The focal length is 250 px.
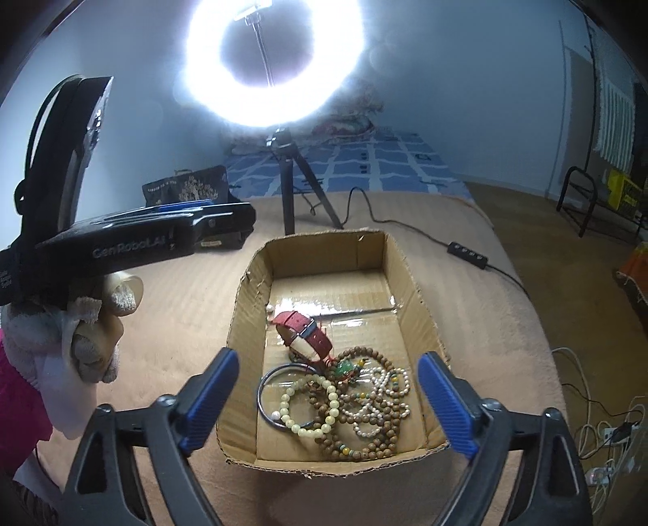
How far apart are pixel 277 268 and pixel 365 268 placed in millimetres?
123

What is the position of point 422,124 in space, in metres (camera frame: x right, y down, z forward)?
(0.612, -0.993, 1.265)

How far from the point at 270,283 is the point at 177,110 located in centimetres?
93.7

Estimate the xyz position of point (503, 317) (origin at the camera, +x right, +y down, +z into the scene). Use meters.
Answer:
(0.233, 0.048, 0.264)

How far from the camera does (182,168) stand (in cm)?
82.2

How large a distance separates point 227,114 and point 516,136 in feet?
6.00

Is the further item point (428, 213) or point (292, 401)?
point (428, 213)

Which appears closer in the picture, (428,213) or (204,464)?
(204,464)

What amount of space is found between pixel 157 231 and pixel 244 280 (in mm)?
184

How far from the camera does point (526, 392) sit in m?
0.19

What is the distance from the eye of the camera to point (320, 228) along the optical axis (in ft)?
1.49

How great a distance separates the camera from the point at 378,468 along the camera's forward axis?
122 mm

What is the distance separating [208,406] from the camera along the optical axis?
0.08 meters

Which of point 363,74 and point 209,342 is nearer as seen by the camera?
point 209,342

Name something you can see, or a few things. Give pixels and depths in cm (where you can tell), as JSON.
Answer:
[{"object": "dark bangle", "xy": [264, 395]}, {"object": "green pendant", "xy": [344, 368], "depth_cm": 23.3}, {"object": "pale yellow bead bracelet", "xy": [324, 409]}, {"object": "white pearl bracelet", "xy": [376, 429]}, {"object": "red-strapped watch", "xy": [301, 330], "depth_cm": 21.5}, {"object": "tan bedcover", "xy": [182, 299], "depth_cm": 34.5}]

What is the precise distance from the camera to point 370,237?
1.031 ft

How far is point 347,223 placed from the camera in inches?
18.05

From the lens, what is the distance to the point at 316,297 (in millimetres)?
312
